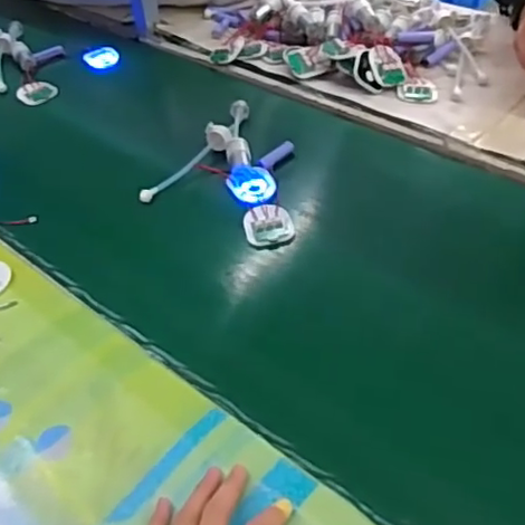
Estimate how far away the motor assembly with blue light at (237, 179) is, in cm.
78.9
